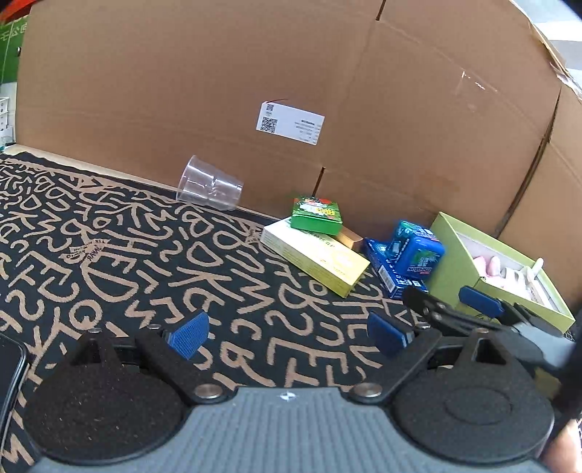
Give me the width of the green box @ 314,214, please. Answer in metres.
0.061 m
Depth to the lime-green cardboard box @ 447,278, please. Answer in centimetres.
Roughly 28.4 cm.
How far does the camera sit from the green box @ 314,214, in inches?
12.8 in from the camera.
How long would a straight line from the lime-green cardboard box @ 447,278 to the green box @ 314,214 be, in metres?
Around 0.183 m.
